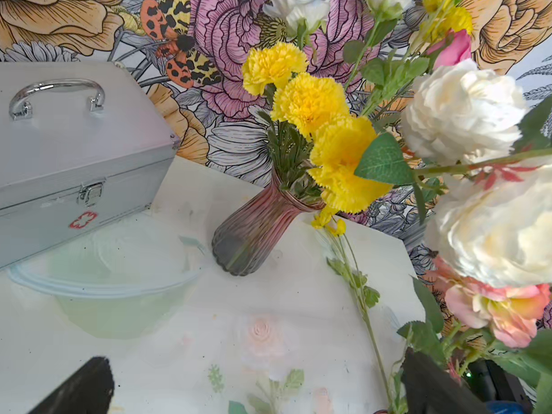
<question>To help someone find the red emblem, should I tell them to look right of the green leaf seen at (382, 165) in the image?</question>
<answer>no</answer>
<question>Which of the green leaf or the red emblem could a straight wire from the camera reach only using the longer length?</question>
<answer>the red emblem</answer>
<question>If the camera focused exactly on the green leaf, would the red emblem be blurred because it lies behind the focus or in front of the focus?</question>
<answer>behind the focus</answer>
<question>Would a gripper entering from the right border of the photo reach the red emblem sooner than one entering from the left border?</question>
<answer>no</answer>
